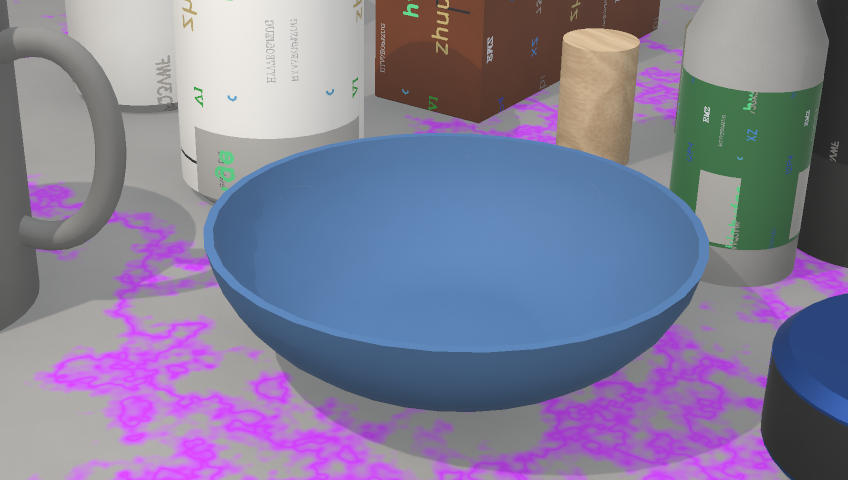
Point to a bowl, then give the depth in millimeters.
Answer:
(455, 266), 488 millimeters

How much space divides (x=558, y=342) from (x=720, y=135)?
0.458 ft

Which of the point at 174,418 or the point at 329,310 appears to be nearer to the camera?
the point at 174,418

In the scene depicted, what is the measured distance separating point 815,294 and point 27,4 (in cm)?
50.7

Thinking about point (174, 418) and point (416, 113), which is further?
point (416, 113)

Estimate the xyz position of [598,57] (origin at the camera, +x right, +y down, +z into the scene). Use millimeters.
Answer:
(72, -76, 564)

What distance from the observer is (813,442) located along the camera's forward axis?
0.37 meters

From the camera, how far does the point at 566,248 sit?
1.580ft

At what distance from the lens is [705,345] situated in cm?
45.3

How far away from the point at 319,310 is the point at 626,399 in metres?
0.11

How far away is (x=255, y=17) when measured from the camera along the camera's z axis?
0.50 metres

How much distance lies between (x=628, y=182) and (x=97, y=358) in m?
0.19

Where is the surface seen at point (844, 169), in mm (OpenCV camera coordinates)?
(153, -26, 494)

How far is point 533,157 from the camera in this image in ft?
1.62

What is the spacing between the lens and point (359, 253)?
1.586 ft

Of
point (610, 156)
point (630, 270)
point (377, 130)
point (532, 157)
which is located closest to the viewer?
point (630, 270)

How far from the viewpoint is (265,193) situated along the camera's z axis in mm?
466

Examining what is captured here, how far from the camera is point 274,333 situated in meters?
0.38
